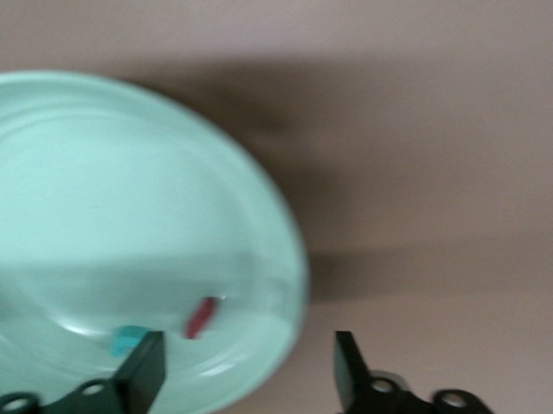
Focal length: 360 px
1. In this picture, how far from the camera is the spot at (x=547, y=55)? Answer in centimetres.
15.7 centimetres
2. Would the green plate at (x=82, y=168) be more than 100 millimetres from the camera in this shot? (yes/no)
yes
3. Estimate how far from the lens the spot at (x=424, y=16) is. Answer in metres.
0.148 metres
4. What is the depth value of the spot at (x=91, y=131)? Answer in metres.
0.156 metres
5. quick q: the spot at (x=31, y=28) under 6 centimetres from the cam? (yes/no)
no
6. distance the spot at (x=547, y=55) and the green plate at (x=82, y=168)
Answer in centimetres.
21.2 centimetres
